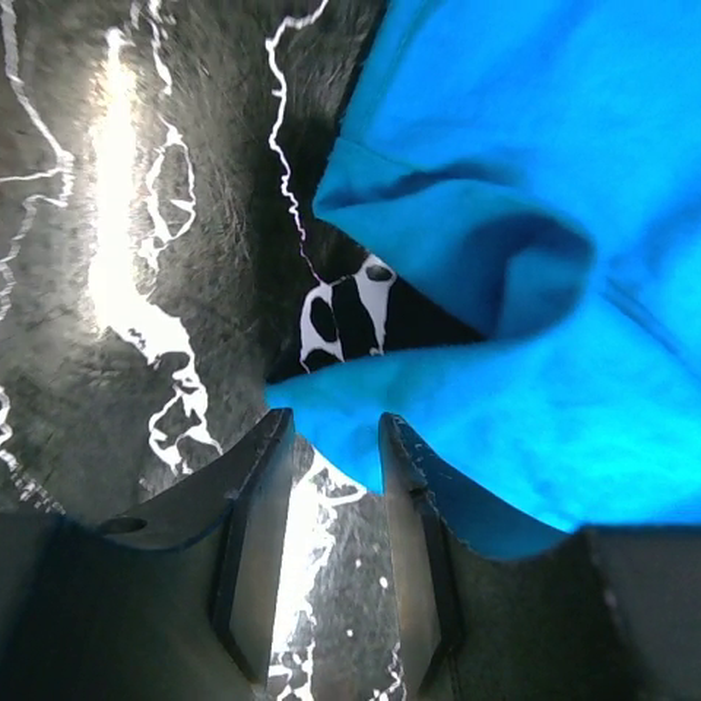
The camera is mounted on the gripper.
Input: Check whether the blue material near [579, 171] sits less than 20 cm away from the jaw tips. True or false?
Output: true
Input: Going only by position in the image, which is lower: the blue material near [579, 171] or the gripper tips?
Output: the gripper tips
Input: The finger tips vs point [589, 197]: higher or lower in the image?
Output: lower
